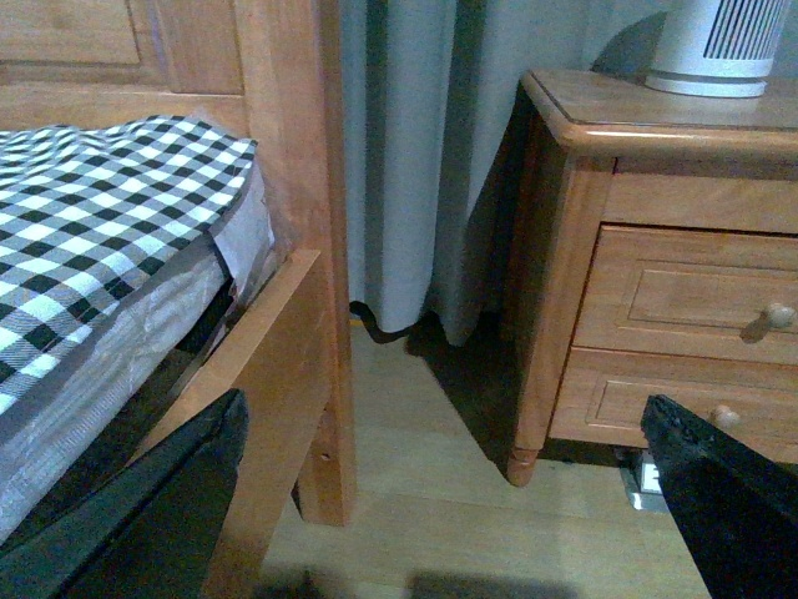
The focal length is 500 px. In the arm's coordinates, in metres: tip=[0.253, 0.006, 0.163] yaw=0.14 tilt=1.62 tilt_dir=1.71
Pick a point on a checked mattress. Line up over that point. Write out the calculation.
Checked mattress: pixel (100, 212)
Spot straight below the gripper: below the picture
Offset right in the picture ≈ -0.159 m
Offset up in the picture ≈ 0.163 m
Picture right, in the arm's axes = (cos(yaw), sin(yaw)) = (cos(0.14), sin(0.14)) = (0.990, 0.140)
Picture up, in the arm's axes = (-sin(yaw), cos(yaw)) = (-0.140, 0.990)
Move = offset right × picture right + offset up × picture up = -0.159 × (0.990, 0.140) + 0.163 × (-0.140, 0.990) = (-0.180, 0.139) m
Goal = tip + move = (0.253, 0.006) + (-0.180, 0.139) = (0.073, 0.145) m
Distance to move = √((-0.180)² + 0.139²) = 0.227 m
Lined up before the move (within 0.02 m)? 0.227 ≥ 0.02, so no
